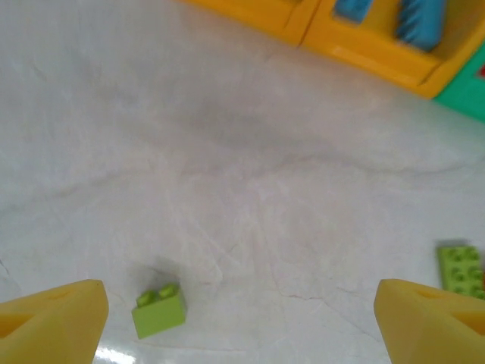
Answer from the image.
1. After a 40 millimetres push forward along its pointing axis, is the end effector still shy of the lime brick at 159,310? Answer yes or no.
Yes
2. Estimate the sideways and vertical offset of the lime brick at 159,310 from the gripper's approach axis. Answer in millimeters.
Left: 53 millimetres; down: 91 millimetres
